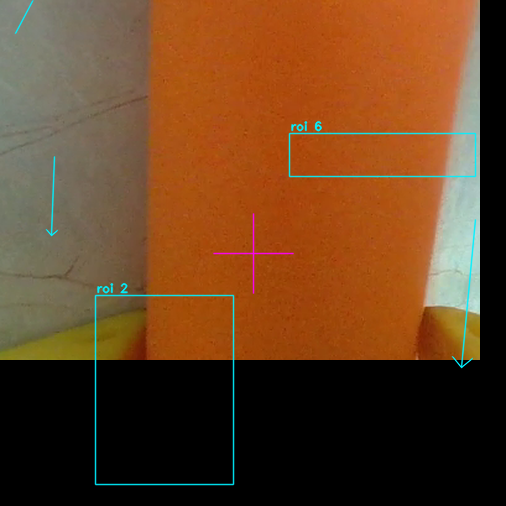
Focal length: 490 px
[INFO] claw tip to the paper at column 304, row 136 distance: 4.5 centimetres
